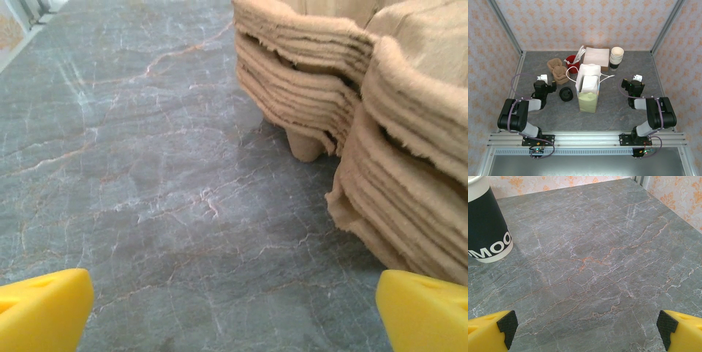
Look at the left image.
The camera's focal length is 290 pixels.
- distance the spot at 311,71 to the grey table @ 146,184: 127 mm
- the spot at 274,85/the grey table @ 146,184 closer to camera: the spot at 274,85
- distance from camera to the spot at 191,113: 238 mm
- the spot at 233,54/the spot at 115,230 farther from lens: the spot at 233,54
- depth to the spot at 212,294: 154 mm
